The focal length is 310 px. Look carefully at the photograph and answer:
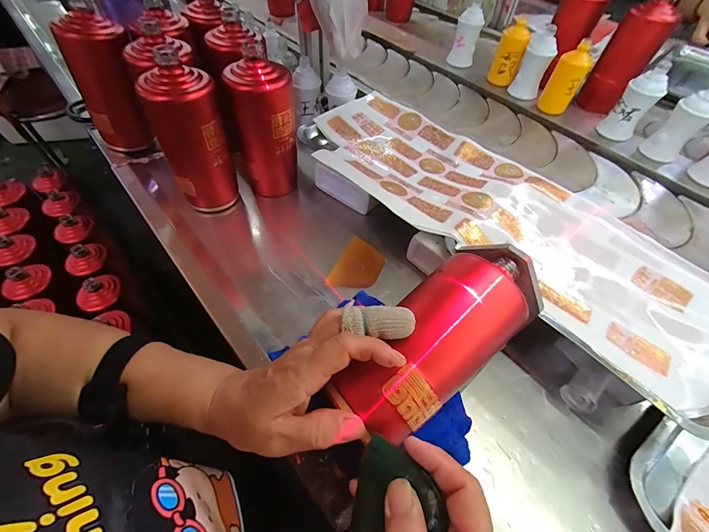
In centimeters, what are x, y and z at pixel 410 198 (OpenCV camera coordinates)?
(7.7, -9.3, 42.8)

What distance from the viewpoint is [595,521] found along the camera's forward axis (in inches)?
10.95

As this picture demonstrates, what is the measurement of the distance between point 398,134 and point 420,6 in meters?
0.689

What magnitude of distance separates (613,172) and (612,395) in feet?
1.328

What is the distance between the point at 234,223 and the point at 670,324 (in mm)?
572

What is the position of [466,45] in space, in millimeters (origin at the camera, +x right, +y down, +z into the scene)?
(246, -484, 683)

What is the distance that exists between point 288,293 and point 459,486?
0.270m

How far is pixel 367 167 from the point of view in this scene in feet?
1.538

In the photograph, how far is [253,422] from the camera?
0.206 metres

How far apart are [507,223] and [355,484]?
1.155 feet

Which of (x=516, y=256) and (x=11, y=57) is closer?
(x=516, y=256)

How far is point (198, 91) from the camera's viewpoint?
344mm

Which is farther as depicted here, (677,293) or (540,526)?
(677,293)

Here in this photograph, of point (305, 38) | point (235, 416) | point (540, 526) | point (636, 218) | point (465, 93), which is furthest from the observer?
point (465, 93)

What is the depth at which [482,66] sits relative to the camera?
0.725m

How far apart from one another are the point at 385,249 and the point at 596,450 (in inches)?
12.39

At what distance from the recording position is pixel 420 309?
0.263m

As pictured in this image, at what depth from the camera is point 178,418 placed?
0.760ft

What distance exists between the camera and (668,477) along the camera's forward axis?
0.977 ft

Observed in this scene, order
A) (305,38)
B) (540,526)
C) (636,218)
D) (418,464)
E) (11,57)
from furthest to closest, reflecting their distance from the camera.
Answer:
(11,57) > (305,38) > (636,218) > (540,526) > (418,464)

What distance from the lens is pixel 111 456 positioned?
20.5cm

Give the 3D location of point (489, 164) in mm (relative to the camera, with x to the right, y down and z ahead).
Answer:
(212, -159, 490)
